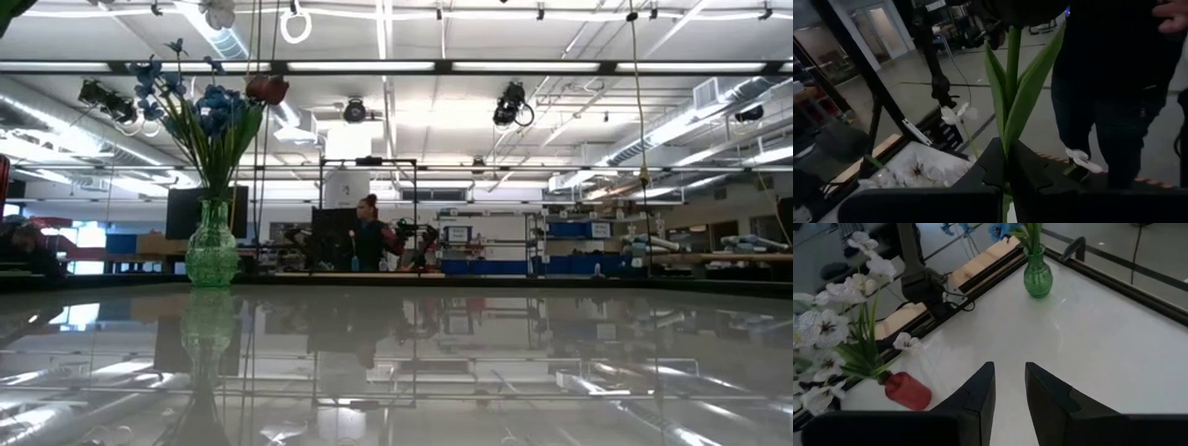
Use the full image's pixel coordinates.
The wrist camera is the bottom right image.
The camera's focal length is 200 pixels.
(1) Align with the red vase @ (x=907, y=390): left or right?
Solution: Should be left.
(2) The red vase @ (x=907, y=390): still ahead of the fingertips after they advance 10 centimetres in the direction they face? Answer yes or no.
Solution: Yes
